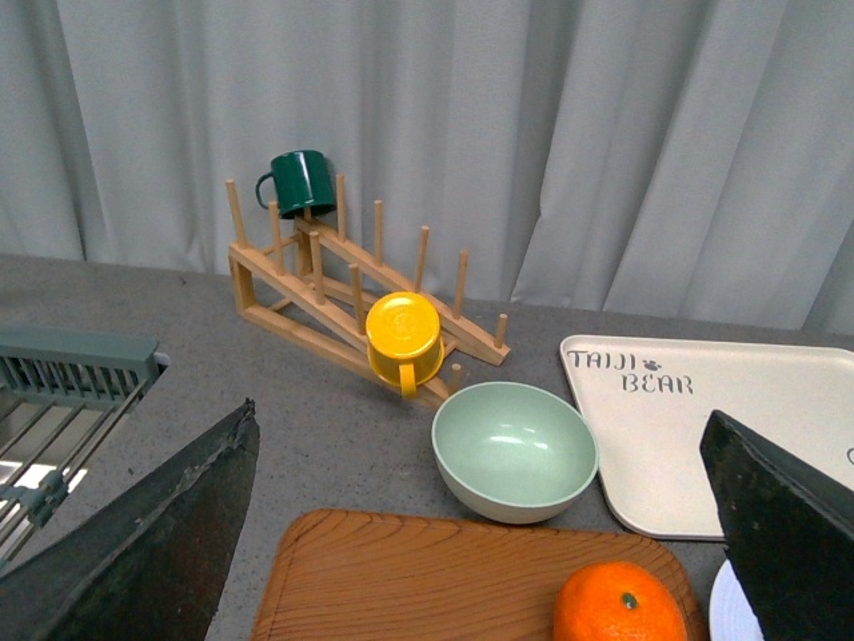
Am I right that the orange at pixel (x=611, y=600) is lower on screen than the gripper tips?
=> yes
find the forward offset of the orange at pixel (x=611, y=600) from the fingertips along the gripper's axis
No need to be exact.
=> 4 inches
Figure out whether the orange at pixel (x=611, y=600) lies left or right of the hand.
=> right
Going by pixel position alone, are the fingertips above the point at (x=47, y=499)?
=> yes
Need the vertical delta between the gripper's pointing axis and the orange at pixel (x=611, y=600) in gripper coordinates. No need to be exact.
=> 9 inches down
